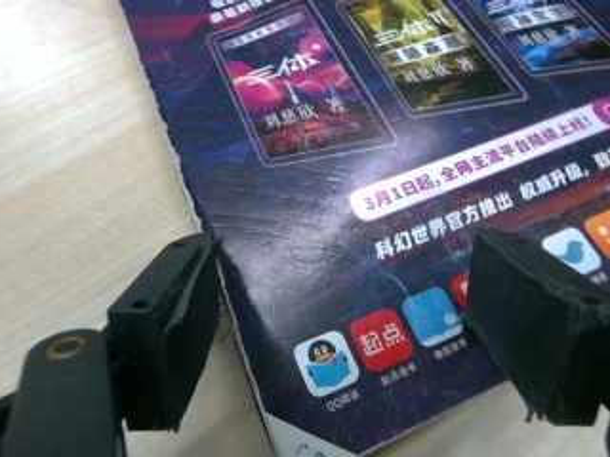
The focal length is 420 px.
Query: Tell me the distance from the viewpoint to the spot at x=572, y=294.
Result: 2.5 inches, roughly.
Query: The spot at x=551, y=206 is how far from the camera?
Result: I'd estimate 4.1 inches.
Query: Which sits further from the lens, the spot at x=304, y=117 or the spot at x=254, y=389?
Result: The spot at x=304, y=117 sits farther back.
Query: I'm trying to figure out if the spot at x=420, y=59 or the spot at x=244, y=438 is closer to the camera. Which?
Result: The spot at x=244, y=438, I think.
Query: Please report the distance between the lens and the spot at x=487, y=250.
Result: About 3.3 inches.
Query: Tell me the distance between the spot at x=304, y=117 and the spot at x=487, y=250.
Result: ~2.5 inches
